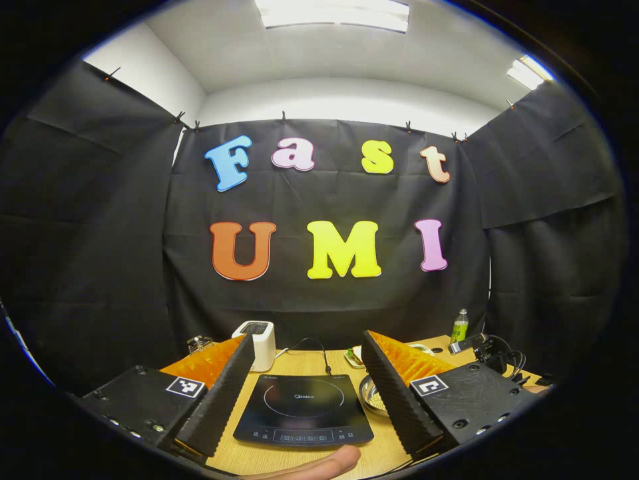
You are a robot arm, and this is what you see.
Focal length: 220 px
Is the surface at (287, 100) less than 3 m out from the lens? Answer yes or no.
Yes.
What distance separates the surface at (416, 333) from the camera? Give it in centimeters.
Estimated at 85.1 cm.
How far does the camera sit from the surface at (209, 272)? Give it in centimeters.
It's about 87.3 cm away.
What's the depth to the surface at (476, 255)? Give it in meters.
About 0.934 m.
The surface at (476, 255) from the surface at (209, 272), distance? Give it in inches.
Approximately 54.0 in.
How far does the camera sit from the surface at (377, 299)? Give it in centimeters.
91.1 cm.
